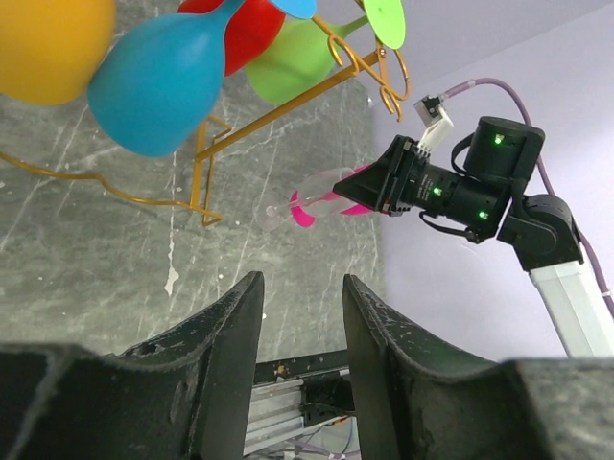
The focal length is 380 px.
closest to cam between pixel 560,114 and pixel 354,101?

Pixel 560,114

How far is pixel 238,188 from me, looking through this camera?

Around 62.7 centimeters

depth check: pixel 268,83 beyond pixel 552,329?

Nope

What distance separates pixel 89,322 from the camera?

Around 41.7 centimeters

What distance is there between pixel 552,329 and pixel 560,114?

Around 45.3 centimeters

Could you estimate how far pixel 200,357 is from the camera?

Around 7.0 centimeters

